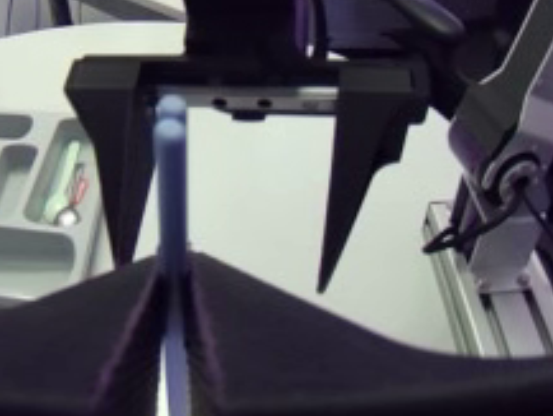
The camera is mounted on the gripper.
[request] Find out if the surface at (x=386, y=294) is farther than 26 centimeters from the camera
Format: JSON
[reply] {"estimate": true}
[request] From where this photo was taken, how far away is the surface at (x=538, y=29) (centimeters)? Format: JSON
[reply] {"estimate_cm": 37.6}
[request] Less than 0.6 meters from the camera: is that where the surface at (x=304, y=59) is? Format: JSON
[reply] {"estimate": true}
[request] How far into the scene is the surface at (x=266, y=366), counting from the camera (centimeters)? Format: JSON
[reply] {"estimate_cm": 5.4}
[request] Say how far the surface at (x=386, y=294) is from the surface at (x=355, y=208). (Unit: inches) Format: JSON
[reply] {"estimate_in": 11.6}
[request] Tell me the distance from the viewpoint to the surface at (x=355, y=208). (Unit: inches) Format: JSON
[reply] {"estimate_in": 8.8}
